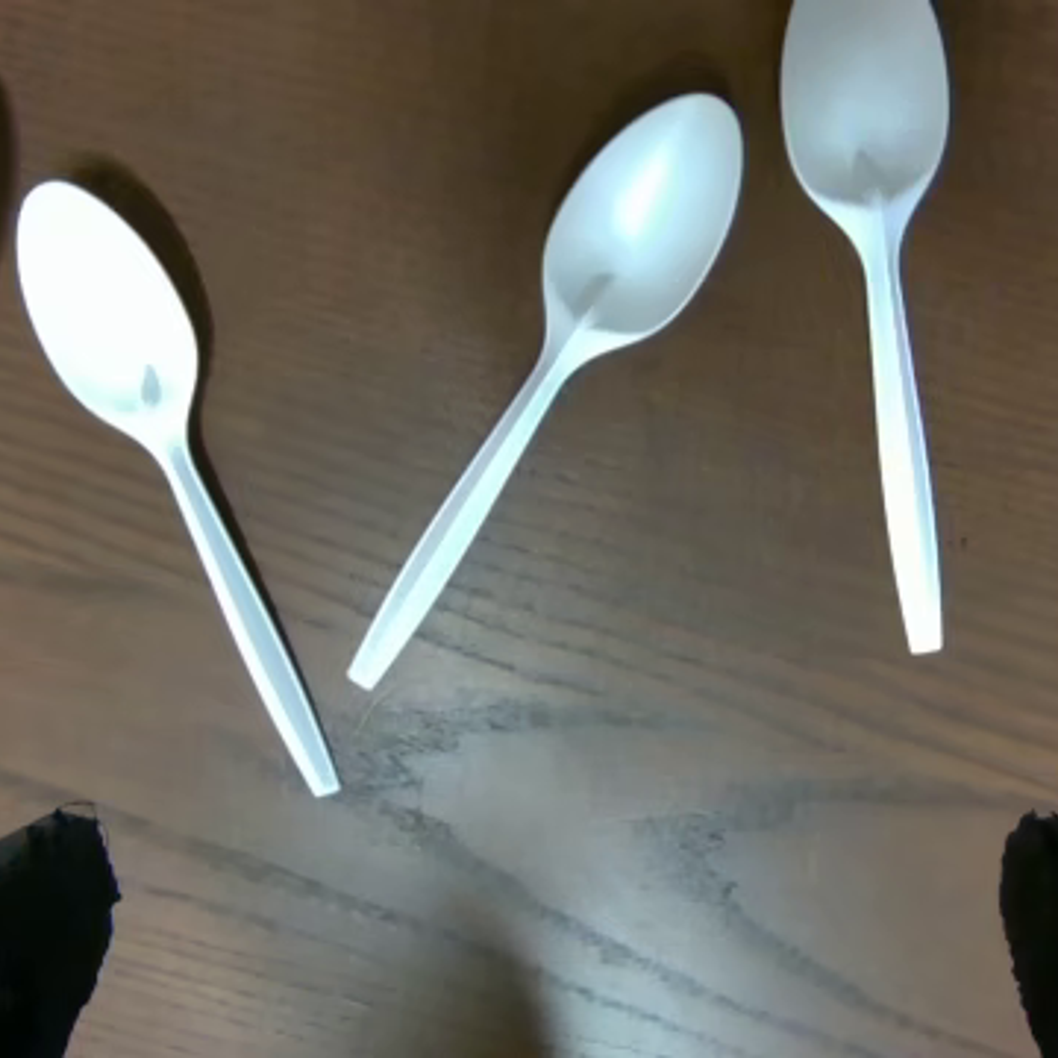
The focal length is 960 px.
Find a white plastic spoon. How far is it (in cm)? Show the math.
Pixel: (645, 216)
Opposite edges: (366, 685), (717, 100)
Size in the image = √((717 - 366)² + (685 - 100)²) = 682 px
Physical size ≈ 16.7 cm
Distance = focal length · physical size / size in the image = 960 · 16.7 / 682 = 23.5 cm
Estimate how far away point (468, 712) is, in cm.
25.4
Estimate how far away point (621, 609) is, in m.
0.247
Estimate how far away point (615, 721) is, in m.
0.252
